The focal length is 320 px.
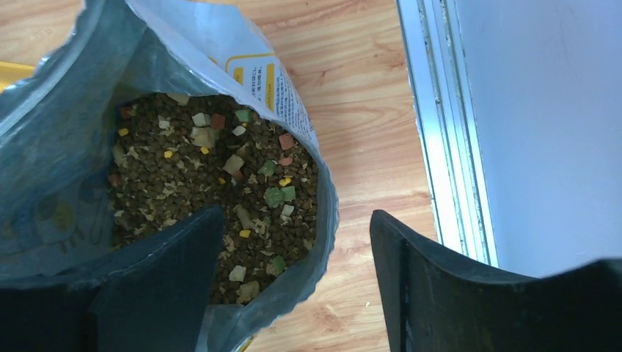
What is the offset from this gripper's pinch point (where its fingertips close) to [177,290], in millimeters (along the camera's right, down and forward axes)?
(-35, 18, -51)

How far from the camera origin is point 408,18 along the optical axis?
1.271 ft

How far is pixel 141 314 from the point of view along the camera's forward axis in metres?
0.077

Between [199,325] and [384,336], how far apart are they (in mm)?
372

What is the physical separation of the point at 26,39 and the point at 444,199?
58.7 cm

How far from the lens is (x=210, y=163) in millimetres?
287

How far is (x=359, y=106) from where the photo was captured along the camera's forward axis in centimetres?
39.3

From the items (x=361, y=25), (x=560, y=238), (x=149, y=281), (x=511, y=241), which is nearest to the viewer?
(x=149, y=281)

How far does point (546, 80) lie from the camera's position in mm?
285

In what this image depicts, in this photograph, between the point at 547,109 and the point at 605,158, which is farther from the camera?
the point at 547,109

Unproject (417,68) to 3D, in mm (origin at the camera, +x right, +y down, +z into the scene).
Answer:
(138, -133, 395)

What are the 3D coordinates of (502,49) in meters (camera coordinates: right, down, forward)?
(0.211, -0.136, 0.339)

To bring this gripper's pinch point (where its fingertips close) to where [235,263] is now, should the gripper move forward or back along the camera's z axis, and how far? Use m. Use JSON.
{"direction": "forward", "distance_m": 0.142}

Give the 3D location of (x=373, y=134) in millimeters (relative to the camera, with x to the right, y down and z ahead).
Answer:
(83, -50, 395)

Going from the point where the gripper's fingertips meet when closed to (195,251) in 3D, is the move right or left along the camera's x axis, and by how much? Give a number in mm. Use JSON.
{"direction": "left", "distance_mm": 35}

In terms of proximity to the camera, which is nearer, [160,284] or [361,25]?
[160,284]

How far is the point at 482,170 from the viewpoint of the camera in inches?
17.29

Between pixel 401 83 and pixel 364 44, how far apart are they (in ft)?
0.219

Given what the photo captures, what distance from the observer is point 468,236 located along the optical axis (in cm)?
43.1

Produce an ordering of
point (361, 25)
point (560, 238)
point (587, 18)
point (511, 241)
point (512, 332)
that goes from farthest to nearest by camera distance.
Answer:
1. point (511, 241)
2. point (361, 25)
3. point (560, 238)
4. point (587, 18)
5. point (512, 332)

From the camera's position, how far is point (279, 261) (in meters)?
0.290

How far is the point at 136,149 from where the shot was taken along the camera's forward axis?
0.926ft

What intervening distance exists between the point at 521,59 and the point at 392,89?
0.133 metres

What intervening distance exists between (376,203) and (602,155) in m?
0.221

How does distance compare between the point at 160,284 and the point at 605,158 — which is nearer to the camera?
the point at 160,284

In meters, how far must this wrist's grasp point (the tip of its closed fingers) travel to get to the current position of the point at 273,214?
0.144

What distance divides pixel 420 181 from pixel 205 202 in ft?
0.859
